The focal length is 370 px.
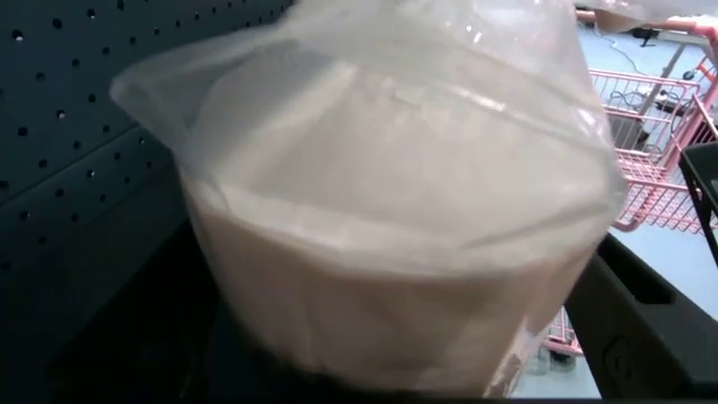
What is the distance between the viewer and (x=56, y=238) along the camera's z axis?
263 millimetres

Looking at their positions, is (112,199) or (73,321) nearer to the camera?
(73,321)

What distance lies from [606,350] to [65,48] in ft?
1.047

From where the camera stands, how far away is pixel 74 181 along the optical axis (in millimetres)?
263

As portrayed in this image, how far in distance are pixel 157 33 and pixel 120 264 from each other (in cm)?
18.9

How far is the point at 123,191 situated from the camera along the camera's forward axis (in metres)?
0.305

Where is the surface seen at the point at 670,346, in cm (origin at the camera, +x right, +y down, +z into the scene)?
(5.7, 2.5, 6.6)

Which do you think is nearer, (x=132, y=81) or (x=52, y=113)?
(x=52, y=113)

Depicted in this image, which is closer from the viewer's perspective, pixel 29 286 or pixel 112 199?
pixel 29 286

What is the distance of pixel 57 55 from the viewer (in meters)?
0.232

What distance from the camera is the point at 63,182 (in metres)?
0.255

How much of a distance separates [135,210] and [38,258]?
2.75 inches

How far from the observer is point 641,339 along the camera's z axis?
72 mm

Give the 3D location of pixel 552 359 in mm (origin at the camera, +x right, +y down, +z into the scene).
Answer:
(608, 472, 1121)

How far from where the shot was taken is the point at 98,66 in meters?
0.258

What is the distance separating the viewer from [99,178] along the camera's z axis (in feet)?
0.921

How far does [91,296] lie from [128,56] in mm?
179

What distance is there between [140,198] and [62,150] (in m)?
0.072

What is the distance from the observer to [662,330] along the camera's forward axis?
0.226 feet

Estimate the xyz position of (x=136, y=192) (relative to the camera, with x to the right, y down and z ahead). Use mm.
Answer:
(-189, -13, 314)

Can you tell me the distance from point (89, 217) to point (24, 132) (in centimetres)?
7.6
